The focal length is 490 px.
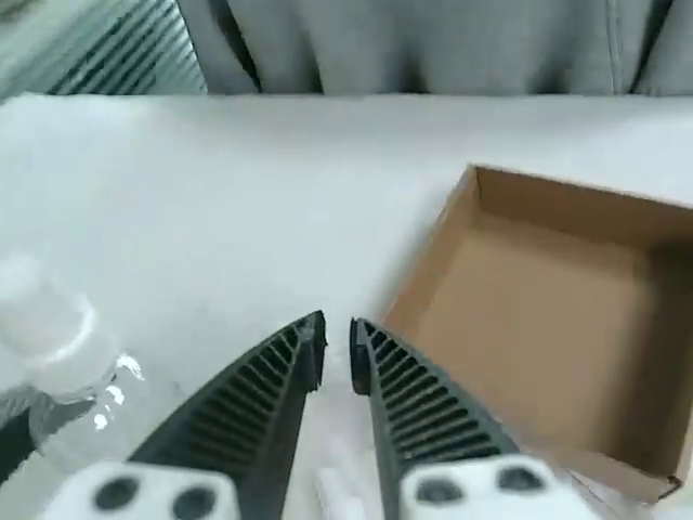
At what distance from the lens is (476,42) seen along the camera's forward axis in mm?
403

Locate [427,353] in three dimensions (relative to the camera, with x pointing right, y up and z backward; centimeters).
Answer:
(4.6, -6.1, -31.8)

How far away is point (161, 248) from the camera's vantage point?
0.432 meters

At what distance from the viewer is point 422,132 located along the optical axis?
0.447m

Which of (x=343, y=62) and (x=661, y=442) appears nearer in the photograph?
(x=661, y=442)

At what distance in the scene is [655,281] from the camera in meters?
0.314

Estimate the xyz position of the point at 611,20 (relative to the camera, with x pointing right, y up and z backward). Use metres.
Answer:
(0.184, 0.174, -0.354)

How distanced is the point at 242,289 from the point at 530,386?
0.221m

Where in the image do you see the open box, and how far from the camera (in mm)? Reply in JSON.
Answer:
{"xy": [520, 314], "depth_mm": 320}

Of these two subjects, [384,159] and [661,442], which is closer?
[661,442]

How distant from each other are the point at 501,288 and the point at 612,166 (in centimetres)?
14.0

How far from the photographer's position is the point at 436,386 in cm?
9.9

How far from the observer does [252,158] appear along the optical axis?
0.479m

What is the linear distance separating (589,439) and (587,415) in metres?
0.013

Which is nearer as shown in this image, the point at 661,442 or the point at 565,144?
the point at 661,442

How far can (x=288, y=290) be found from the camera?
0.374 meters

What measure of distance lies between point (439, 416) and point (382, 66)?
425 mm

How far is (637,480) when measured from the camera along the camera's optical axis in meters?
0.223
